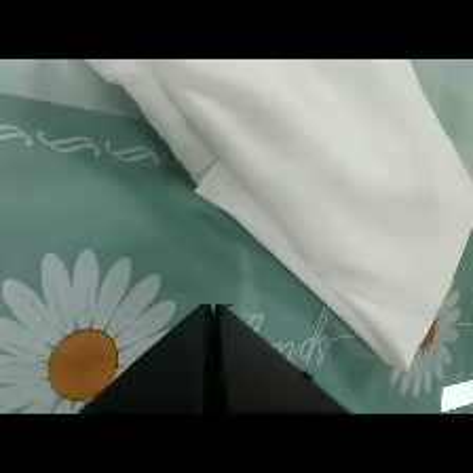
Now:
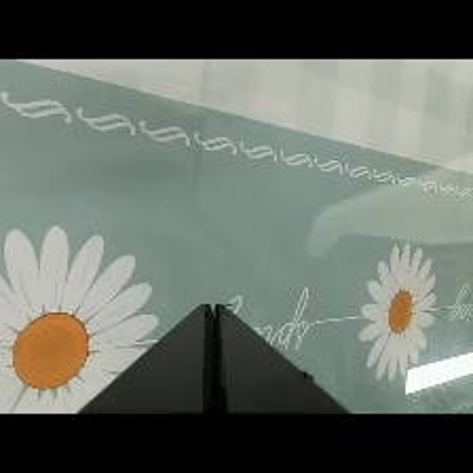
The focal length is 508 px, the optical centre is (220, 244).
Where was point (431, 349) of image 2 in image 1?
[458, 365]
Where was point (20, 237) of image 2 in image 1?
[54, 260]
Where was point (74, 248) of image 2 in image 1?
[104, 268]
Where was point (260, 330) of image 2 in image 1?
[281, 346]
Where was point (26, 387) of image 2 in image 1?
[60, 399]
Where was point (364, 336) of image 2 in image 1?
[387, 352]
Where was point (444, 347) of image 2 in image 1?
[471, 363]
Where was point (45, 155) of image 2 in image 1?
[77, 183]
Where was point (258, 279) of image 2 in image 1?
[279, 296]
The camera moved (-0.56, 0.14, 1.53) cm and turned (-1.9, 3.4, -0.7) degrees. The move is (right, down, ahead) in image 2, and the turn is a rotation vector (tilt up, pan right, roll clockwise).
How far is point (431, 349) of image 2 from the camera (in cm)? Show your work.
Same point in image 1: (458, 365)
Lens distortion: small
Corrected for the turn = (458, 365) rotated by (1.9, -3.4, 0.7) degrees = (419, 347)
Parallax in x = 419 - 431 = -12 px
Pixels from centre = 419 - 220 = 199 px
Depth = (focal length × move right - pixels from centre × move ahead) / parallax = (508 × (-0.56) - 199 × 1.53) / (-12) = (-284.48 - 304.47) / (-12) = -588.95 / (-12) = 49.1 cm
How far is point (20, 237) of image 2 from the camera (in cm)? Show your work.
Same point in image 1: (54, 260)
Lens distortion: small
Corrected for the turn = (54, 260) rotated by (1.9, -3.4, 0.7) degrees = (20, 241)
Parallax in y = 241 - 237 = 4 px, too small to triangulate
Estimated depth ≈ 23.0 cm
